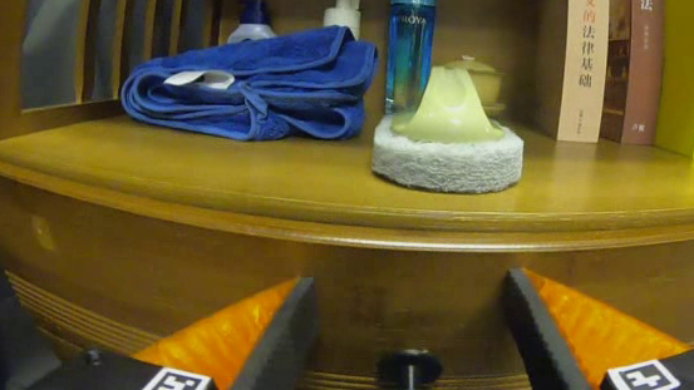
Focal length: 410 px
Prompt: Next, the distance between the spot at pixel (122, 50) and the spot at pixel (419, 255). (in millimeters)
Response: That's roughly 340 mm.

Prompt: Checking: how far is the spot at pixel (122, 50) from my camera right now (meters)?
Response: It's about 0.321 m away.

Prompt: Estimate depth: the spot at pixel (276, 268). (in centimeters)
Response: 15.9 cm, roughly.

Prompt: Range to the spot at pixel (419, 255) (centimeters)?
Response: 14.9 cm from the camera.

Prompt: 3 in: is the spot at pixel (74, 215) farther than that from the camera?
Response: Yes.

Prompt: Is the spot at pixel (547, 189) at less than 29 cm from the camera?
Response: Yes.

